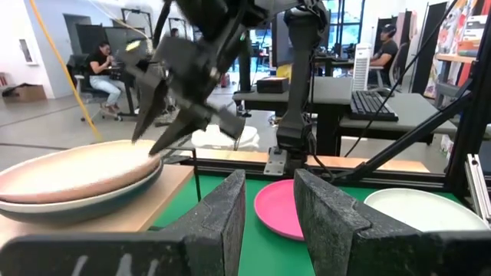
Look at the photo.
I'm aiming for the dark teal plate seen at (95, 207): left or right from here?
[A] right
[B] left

B

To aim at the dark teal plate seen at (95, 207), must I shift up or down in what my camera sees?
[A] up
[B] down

B

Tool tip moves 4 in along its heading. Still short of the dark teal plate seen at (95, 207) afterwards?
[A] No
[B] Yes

B

